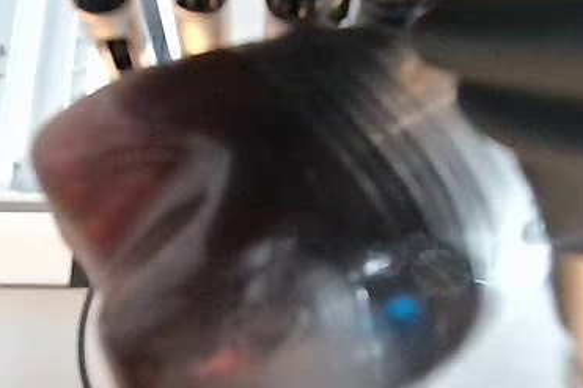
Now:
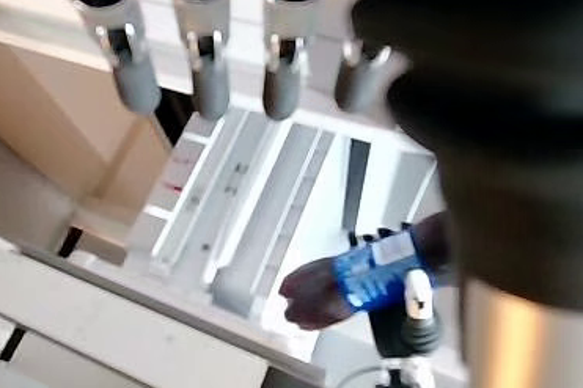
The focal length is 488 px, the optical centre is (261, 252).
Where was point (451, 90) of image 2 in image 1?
on the gripper
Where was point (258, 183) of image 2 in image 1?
[28, 59]
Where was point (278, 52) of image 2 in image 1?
moved
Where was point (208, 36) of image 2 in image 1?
moved
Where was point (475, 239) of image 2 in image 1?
on the gripper
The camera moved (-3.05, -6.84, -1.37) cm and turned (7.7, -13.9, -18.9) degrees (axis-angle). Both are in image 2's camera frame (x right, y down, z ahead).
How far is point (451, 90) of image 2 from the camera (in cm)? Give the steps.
Same point in image 1: it moves with the camera, so can't triangulate
Depth ≈ 6.2 cm
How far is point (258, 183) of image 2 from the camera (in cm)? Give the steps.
Same point in image 1: (28, 59)
Lens distortion: small
Corrected for the turn = (28, 59) rotated by (-7.7, 13.9, 18.9) degrees = (221, 101)
Shift in y = 101 − 183 = -82 px
Pixels from centre = 101 − 252 = -151 px
Depth = (focal length × move down − pixels from centre × move ahead) ÷ shift = (488 × (-6.84) − (-151) × (-1.37)) ÷ (-82) = (-3337.92 − 206.87) ÷ (-82) = -3544.79 ÷ (-82) = 43.2 cm
